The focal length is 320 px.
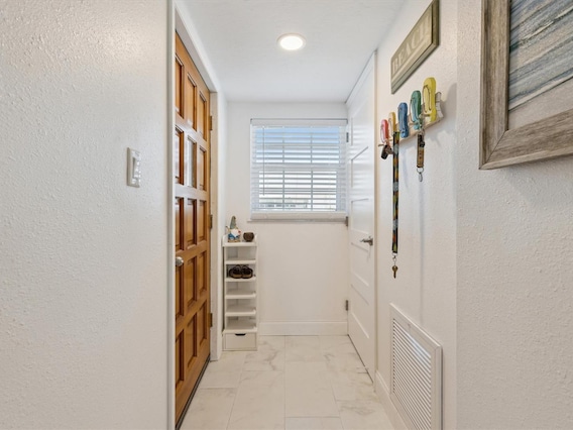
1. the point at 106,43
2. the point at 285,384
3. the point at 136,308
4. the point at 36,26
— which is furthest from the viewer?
the point at 285,384

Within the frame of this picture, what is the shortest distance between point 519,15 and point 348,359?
232cm

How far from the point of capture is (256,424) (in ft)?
5.55

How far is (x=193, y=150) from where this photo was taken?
6.55 feet

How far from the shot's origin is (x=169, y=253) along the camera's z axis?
4.40 feet

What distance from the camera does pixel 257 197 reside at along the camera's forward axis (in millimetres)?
2936

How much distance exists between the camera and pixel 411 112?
4.55 feet

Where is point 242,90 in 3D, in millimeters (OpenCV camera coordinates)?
(-365, -1033, 2626)

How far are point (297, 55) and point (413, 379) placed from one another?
6.36ft

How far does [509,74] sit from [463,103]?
23 centimetres

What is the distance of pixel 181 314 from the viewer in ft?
5.60

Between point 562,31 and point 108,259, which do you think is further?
point 108,259

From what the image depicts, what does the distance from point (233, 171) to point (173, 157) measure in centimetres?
154

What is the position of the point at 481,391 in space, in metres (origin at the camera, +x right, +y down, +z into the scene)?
(0.50, 0.46, 0.83)

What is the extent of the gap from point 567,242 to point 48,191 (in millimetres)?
1000

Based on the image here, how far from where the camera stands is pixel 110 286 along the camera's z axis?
2.84 ft

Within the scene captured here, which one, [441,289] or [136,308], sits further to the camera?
[441,289]

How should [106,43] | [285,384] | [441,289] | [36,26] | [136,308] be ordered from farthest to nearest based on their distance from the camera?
[285,384], [441,289], [136,308], [106,43], [36,26]

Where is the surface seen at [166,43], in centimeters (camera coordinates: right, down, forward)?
(-49, -70, 130)

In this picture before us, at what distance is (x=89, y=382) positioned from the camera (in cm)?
76

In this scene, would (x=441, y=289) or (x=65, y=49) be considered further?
(x=441, y=289)

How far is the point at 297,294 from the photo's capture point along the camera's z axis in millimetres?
2925

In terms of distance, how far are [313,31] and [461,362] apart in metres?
1.73
